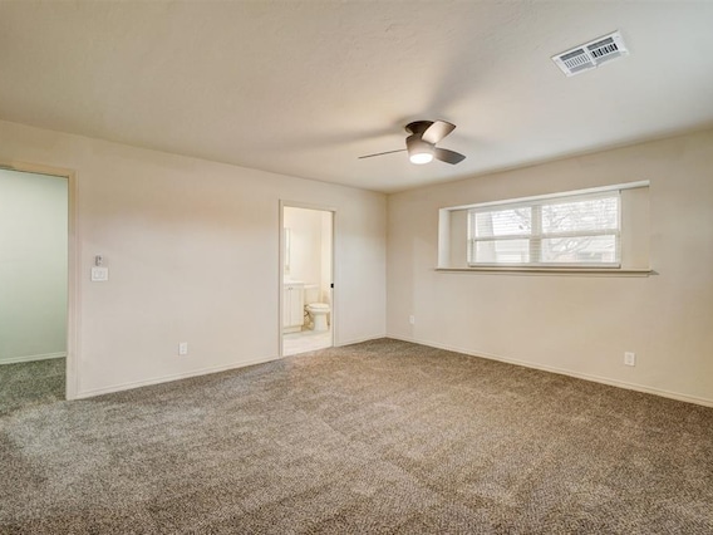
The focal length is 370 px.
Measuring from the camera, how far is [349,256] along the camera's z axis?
18.1 ft

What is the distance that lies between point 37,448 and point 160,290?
5.44ft

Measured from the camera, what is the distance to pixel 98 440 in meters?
2.50

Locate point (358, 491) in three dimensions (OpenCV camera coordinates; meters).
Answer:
(0.01, 1.21, 2.01)

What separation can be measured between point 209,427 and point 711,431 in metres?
3.70

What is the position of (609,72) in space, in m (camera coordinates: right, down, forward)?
(1.50, -1.16, 2.25)

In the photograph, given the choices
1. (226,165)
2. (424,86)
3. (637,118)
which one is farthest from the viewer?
(226,165)

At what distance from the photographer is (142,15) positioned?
171cm

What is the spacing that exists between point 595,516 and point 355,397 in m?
1.94

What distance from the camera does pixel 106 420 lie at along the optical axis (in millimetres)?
2806

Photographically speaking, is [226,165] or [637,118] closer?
[637,118]

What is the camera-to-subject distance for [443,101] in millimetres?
2611

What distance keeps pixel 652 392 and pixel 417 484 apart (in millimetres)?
2845

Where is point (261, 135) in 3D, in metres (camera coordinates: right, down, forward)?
(-0.85, -1.18, 3.25)

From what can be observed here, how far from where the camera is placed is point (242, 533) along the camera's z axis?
1.67m

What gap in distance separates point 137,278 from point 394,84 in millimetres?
2970

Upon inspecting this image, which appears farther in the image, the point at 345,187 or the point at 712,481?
the point at 345,187

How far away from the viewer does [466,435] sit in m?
2.69

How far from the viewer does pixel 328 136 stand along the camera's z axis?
129 inches

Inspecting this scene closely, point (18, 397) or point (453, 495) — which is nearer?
point (453, 495)

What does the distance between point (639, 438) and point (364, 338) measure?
359cm

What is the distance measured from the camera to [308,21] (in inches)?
69.7

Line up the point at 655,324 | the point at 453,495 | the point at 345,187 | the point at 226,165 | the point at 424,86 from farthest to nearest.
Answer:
the point at 345,187
the point at 226,165
the point at 655,324
the point at 424,86
the point at 453,495
